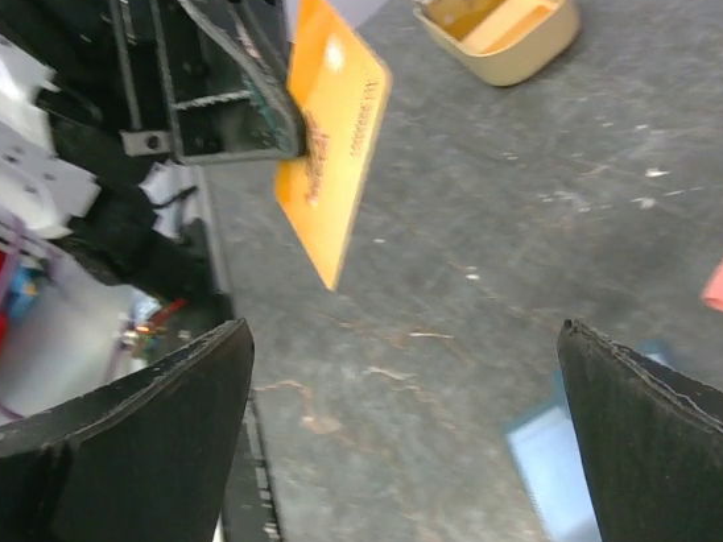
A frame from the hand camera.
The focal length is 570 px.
From the end effector fingertips to the gold credit card at (337, 73) it is 7.7 cm.
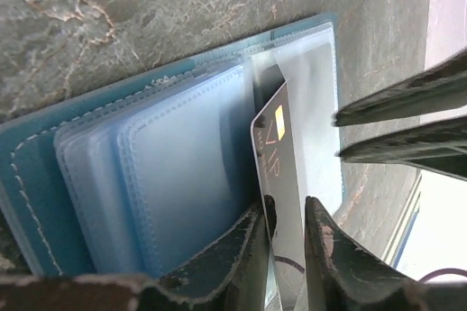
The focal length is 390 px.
From the end effector fingertips to the grey VIP card at (270, 127) it is 3.4 cm.
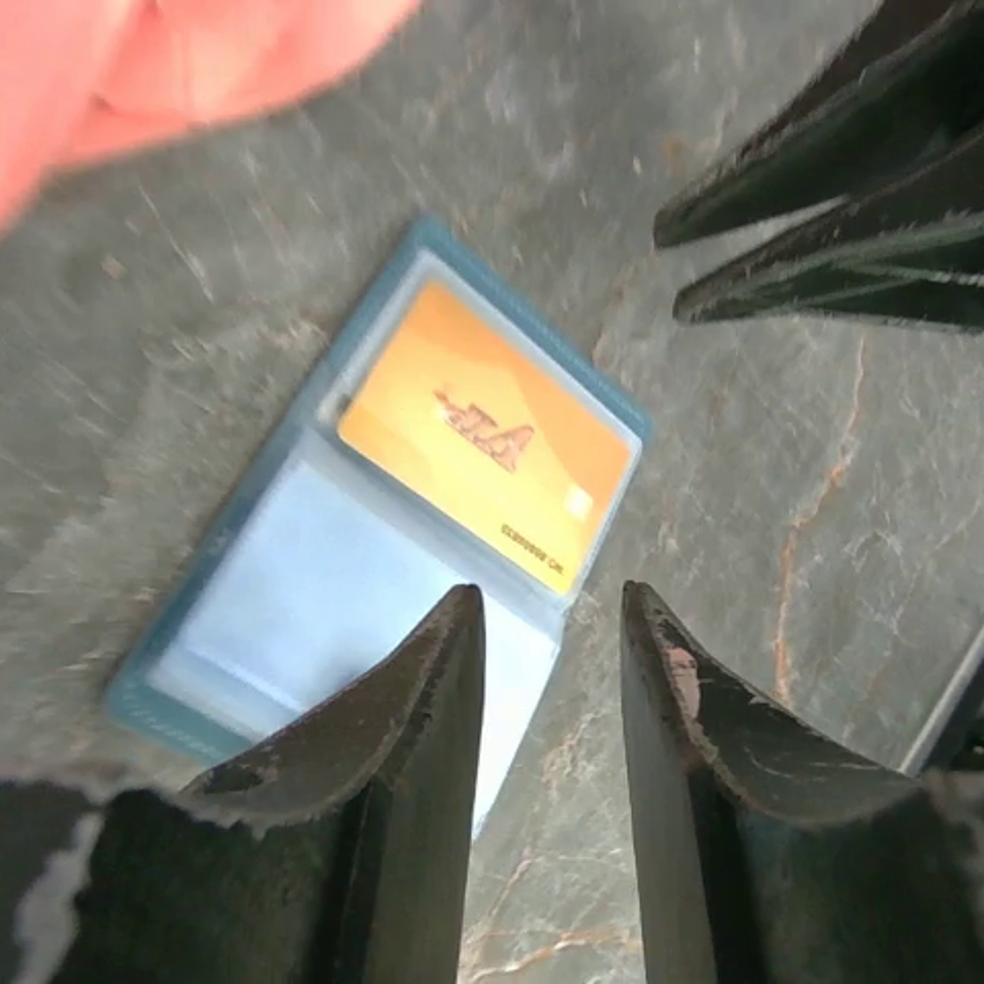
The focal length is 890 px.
From the end effector fingertips to the orange credit card at (466, 421) it is 11.2 cm.
